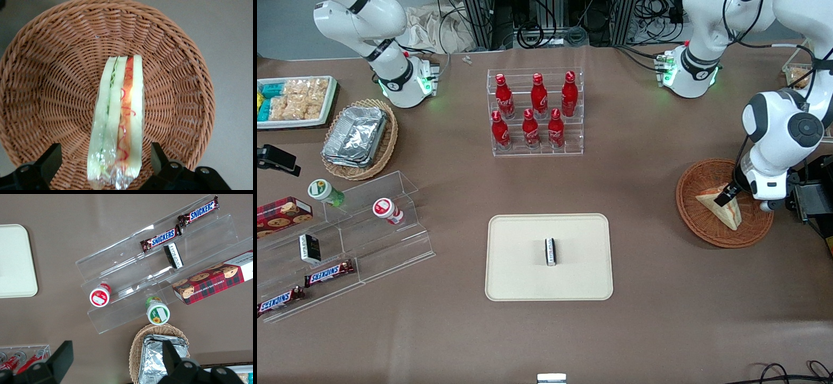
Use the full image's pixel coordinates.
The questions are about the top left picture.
From where the picture was taken, the sandwich @ <118, 122> is about 154 millimetres away.
Seen from the camera, the surface at <26, 166> lies at a depth of 109 millimetres.
The Euclidean distance from the surface at <124, 144> to the sandwich @ <118, 122> measures 23 millimetres.
The estimated depth of the surface at <8, 18> from the camera is 233 millimetres.
The 3D distance between the surface at <224, 183> and the surface at <8, 18> comes to 326 millimetres.
The camera sees the surface at <21, 179> at a depth of 95 millimetres.
The surface at <124, 144> is farther from the camera than the surface at <224, 183> by 51 millimetres.
The distance between the camera and the surface at <101, 80> comes out to 186 millimetres.
